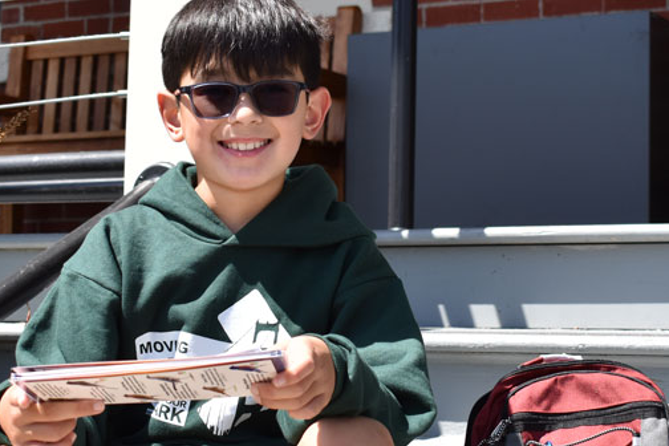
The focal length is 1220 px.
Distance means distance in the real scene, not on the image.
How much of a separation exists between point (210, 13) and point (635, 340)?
2.89 feet

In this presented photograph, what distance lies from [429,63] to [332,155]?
1.49 feet

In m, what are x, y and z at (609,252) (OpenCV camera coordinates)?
(0.52, 0.06, 2.26)

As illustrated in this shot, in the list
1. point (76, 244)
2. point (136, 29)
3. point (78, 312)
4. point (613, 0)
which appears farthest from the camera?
point (613, 0)

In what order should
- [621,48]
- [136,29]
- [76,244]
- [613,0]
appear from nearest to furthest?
[76,244]
[136,29]
[621,48]
[613,0]

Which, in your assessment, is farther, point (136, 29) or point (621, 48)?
point (621, 48)

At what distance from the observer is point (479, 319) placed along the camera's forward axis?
2.35 metres

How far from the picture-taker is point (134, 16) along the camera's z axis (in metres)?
2.71

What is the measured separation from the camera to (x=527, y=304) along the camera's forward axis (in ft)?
7.59

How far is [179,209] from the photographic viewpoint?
5.65 feet

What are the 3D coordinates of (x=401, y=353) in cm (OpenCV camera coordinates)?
(9, 17, 158)

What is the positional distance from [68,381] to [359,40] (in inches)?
109

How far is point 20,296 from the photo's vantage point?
197 cm

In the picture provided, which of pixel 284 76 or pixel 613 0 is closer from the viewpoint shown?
pixel 284 76

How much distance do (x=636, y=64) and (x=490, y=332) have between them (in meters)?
1.64

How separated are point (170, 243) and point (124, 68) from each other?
10.8 ft

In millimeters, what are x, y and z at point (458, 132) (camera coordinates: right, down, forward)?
(383, -280, 3752)

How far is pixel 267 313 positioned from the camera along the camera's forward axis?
164cm

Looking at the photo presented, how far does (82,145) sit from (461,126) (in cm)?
141

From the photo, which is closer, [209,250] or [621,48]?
[209,250]

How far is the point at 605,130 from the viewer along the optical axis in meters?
3.51

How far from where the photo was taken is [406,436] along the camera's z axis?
151cm

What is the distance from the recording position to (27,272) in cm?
197
